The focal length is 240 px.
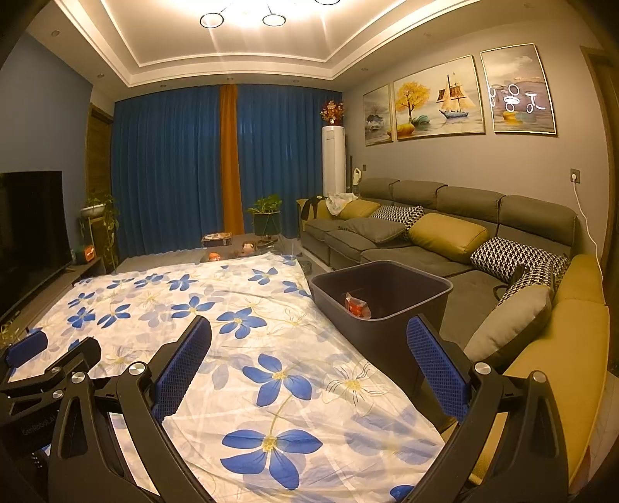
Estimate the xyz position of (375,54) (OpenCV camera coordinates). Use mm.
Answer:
(782, -2294, 1973)

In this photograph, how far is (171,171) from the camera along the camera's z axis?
2814mm

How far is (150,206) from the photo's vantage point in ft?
9.238

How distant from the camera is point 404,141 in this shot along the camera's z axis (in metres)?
2.359

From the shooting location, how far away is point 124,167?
250.7cm

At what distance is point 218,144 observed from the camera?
296.2cm

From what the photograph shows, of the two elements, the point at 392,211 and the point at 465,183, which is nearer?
the point at 465,183

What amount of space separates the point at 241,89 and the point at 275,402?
378.2 cm

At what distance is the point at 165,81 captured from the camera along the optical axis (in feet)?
7.000

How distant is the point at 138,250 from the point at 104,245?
114.0 cm

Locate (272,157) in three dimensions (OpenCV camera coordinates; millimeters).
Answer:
(-508, -1399, 3278)

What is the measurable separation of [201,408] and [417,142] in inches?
107.26

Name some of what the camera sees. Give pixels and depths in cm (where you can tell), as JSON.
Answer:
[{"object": "long grey sofa", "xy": [431, 267]}, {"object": "dark grey bin", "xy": [381, 306], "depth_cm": 58.7}]

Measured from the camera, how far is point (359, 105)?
2986 millimetres

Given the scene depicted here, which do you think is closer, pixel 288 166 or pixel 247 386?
pixel 247 386

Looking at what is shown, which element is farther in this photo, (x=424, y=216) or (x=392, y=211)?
(x=392, y=211)

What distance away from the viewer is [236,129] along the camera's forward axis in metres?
2.980

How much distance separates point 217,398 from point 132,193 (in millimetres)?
3528
